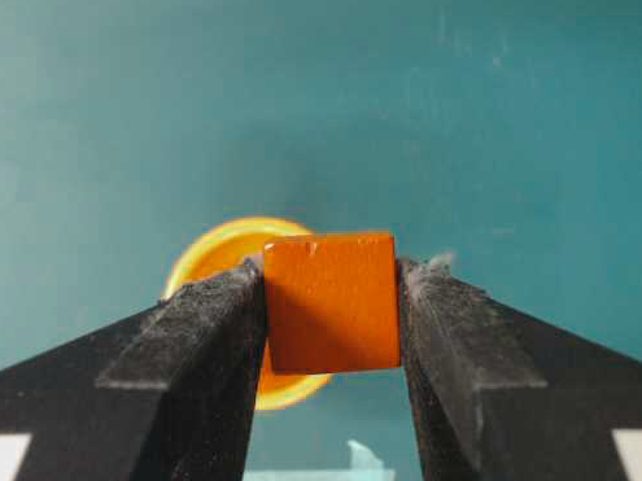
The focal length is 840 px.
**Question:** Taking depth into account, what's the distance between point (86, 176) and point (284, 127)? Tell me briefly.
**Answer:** They're about 81 mm apart.

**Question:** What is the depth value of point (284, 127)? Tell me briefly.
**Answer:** Close to 337 mm.

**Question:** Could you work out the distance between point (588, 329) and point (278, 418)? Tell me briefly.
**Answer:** The distance is about 127 mm.

